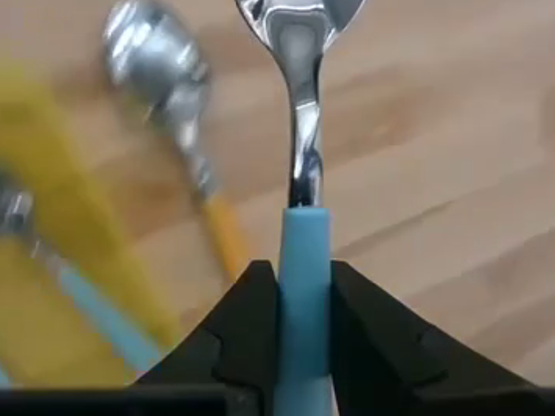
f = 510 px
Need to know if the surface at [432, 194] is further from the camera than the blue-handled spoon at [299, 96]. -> Yes.
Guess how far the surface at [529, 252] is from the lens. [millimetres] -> 332 mm.
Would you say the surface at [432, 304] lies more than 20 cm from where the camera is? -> Yes.
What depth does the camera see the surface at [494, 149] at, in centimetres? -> 30.7 cm.
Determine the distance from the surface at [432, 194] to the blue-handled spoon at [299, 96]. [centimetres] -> 22.6 cm.
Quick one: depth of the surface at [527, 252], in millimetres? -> 331 mm.
